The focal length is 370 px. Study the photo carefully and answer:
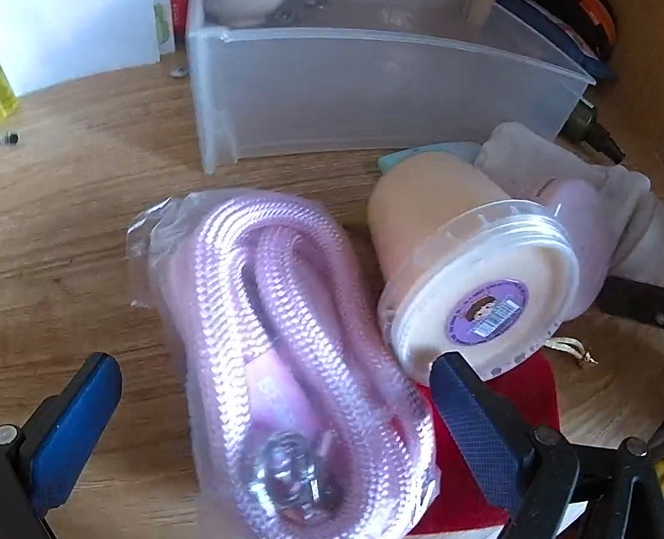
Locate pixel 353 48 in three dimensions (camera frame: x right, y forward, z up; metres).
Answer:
(0.012, 0.139, 0.094)

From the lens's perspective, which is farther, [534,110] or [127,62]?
[127,62]

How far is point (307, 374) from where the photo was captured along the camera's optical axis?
0.316 feet

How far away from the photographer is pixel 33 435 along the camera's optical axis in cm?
5.5

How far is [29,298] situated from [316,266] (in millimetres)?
127

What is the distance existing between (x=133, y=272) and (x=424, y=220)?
0.12 metres

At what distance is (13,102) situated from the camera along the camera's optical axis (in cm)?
18.4

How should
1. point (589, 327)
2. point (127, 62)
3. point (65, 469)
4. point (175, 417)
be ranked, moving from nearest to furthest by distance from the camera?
point (65, 469)
point (175, 417)
point (589, 327)
point (127, 62)

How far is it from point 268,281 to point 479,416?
0.221 ft

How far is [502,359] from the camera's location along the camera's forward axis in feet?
0.41

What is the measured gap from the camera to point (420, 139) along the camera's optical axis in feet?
0.67

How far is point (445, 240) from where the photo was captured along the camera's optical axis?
0.10 m

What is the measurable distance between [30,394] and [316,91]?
0.18 m

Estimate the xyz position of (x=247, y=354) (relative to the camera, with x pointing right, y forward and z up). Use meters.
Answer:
(-0.021, 0.093, -0.022)

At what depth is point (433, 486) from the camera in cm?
9.7

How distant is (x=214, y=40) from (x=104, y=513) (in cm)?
17.9

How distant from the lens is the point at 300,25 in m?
0.26

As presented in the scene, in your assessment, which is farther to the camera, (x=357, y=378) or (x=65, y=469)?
(x=357, y=378)

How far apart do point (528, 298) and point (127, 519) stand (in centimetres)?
15.3

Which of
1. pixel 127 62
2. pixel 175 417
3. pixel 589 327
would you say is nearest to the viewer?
pixel 175 417

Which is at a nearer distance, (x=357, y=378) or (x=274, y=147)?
(x=357, y=378)

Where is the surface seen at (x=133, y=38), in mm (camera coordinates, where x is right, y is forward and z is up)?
(-142, 209, 174)

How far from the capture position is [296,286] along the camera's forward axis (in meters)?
0.11
